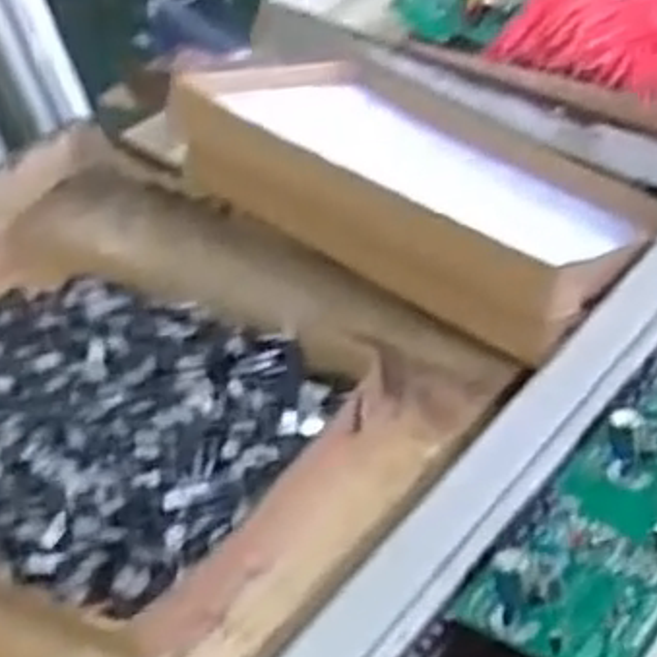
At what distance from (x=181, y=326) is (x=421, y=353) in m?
0.153

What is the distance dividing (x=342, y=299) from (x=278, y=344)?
0.075 meters

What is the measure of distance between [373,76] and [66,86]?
1.351ft

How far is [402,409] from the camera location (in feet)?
2.406

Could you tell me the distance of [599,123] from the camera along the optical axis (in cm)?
90.3

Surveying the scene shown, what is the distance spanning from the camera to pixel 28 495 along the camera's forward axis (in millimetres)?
674

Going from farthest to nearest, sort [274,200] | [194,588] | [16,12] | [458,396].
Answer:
1. [16,12]
2. [274,200]
3. [458,396]
4. [194,588]

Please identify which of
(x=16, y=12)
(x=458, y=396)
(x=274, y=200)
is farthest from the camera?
(x=16, y=12)

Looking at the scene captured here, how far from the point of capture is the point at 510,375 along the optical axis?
740 mm

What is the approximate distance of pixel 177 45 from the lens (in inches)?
107.78

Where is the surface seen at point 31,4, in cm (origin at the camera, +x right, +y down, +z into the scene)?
(-28.2, -31.0, 120.7)

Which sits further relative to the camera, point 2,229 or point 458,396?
point 2,229

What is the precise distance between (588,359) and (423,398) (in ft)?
0.357

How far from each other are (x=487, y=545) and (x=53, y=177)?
494 mm

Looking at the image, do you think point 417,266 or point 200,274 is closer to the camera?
point 417,266

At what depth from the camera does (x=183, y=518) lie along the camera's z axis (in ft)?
2.136

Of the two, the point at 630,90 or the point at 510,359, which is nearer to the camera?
the point at 510,359

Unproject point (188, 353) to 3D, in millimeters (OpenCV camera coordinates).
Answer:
(-84, 16, 738)

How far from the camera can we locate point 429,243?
75.1 cm

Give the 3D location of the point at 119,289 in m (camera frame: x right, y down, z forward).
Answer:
(-0.138, -0.025, 0.812)

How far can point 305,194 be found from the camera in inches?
31.50

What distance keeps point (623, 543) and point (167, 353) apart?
1.005 feet

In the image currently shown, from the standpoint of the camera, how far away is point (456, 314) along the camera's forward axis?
757mm
